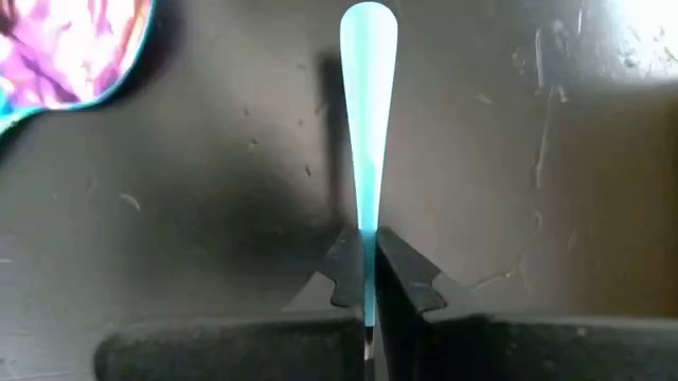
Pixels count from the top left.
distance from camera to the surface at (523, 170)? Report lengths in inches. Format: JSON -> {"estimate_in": 6.0}
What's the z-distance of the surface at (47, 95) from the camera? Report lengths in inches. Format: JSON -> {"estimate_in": 4.1}
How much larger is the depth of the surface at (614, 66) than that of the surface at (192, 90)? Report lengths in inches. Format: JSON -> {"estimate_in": 1.6}
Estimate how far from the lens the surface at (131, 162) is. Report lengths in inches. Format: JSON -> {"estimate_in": 4.6}
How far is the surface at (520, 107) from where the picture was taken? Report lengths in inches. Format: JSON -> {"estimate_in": 5.9}
